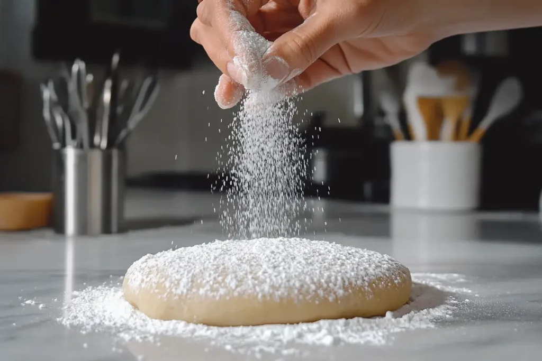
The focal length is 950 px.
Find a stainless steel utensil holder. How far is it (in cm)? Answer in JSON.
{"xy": [89, 191], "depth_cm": 130.4}
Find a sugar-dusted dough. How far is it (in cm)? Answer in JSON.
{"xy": [265, 284], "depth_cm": 79.0}
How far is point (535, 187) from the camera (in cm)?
164.3
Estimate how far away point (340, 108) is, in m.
1.775
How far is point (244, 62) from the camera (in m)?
0.817
